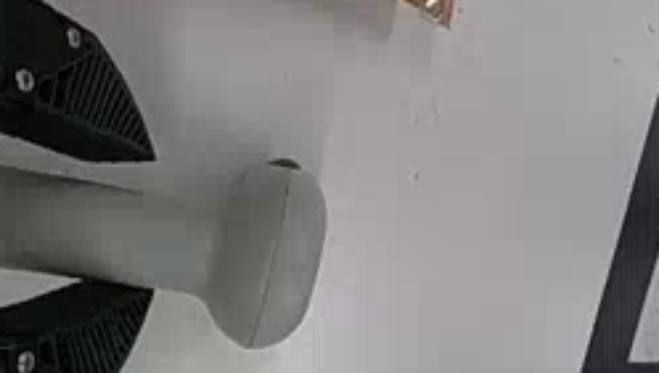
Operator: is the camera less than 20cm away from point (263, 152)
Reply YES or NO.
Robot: NO.
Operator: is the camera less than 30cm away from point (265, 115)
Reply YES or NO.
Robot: YES.
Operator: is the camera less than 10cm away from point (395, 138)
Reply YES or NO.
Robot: NO.
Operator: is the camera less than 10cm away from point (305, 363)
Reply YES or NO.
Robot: NO.
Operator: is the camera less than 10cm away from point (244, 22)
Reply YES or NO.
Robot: NO.
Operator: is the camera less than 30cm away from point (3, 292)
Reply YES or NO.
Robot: YES.
